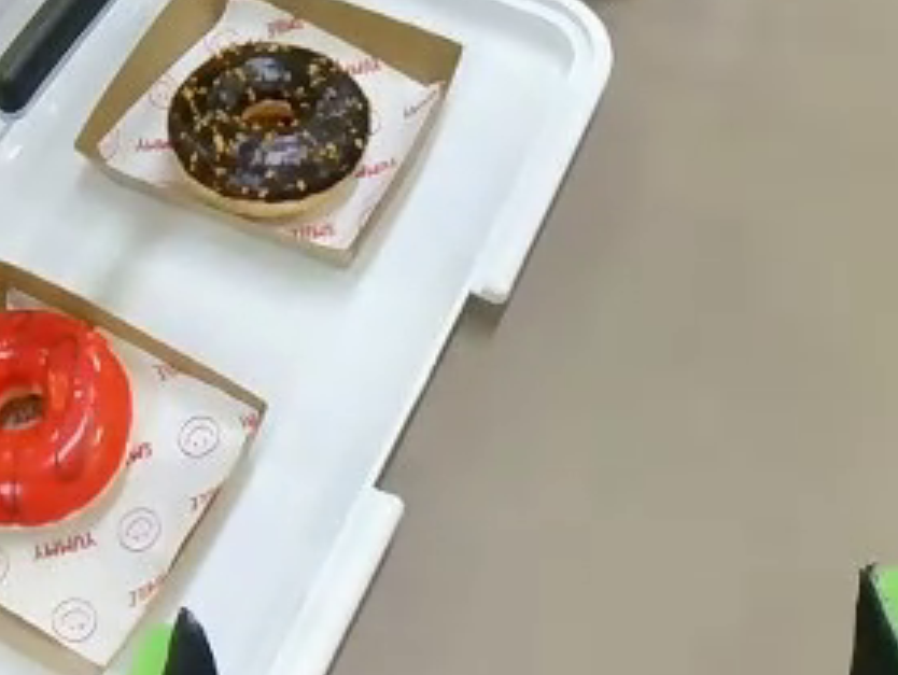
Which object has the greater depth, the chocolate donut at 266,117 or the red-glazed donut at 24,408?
the chocolate donut
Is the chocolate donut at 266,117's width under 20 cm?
yes
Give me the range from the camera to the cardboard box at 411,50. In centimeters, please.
56.7 cm
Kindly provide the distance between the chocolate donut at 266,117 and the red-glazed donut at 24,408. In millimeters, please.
171 mm
